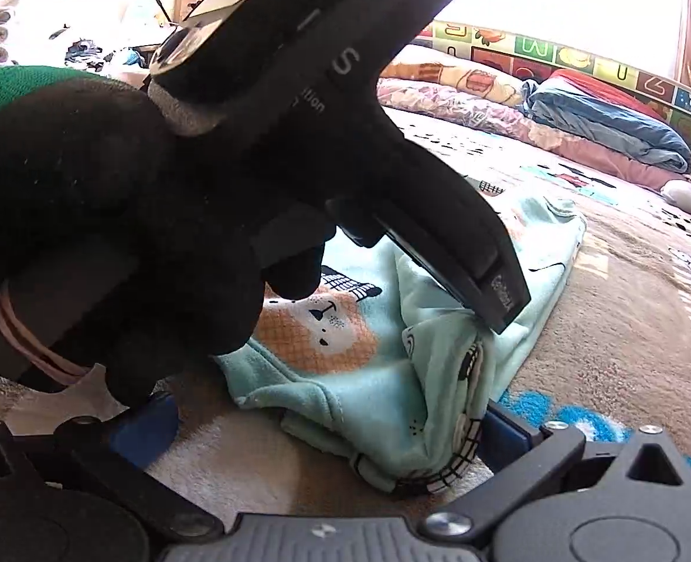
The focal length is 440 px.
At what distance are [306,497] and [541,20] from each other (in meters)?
2.06

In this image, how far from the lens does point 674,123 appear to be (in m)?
1.28

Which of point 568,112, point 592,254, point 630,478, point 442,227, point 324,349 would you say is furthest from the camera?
point 568,112

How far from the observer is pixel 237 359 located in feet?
0.54

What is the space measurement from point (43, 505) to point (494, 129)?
4.602 ft

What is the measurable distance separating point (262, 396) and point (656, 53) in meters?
2.08

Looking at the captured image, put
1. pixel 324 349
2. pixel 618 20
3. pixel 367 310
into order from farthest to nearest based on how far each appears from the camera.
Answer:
pixel 618 20 → pixel 367 310 → pixel 324 349

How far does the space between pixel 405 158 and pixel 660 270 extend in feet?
1.30

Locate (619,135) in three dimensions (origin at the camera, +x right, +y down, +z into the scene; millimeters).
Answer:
(843, -446, 1094)

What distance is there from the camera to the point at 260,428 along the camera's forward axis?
146 mm

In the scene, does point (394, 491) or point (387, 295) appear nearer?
point (394, 491)

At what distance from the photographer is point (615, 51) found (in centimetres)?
141.9

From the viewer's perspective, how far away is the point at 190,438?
13.7 cm

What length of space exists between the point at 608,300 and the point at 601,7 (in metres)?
1.89

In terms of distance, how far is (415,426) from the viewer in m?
0.14

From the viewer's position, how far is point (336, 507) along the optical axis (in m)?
0.12

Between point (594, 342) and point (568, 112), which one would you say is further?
point (568, 112)

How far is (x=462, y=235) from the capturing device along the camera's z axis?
11.0 cm

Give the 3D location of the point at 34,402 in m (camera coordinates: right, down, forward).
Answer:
(-0.123, 0.048, 0.137)

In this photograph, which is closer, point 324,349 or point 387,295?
point 324,349

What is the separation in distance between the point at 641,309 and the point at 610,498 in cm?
28.1

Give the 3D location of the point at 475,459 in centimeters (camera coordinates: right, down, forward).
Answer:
(4.5, 6.0, 13.7)

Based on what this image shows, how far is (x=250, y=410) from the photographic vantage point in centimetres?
15.2
